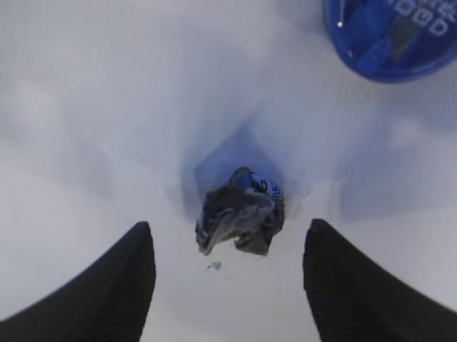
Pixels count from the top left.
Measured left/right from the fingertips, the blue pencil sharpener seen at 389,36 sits 3.7cm to the right.
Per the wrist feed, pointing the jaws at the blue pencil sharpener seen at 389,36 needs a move up.
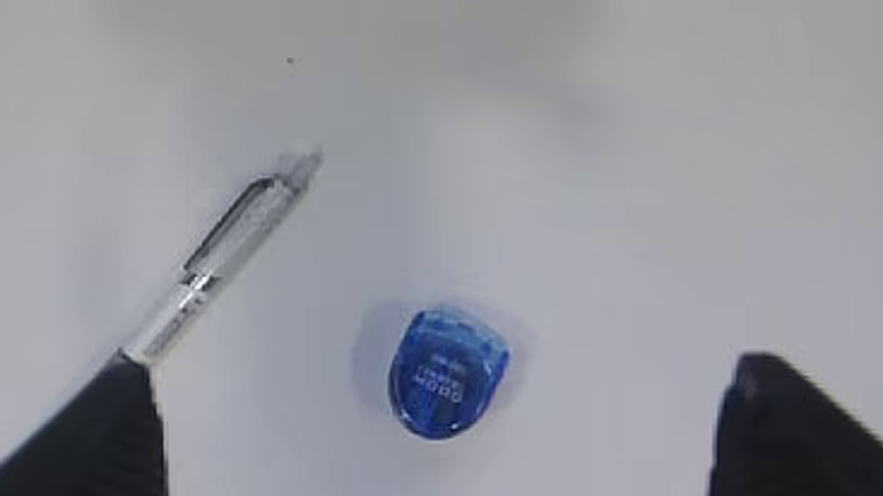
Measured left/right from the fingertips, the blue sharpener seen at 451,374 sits 1.1cm to the right.
